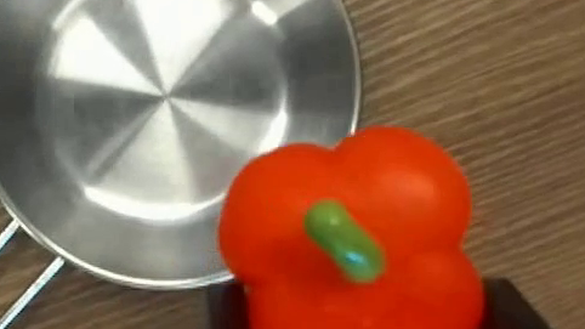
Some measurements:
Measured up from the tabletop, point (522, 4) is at 0mm.
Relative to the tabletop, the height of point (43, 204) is 19mm.
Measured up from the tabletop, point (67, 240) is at 22mm.
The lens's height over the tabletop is 334mm.
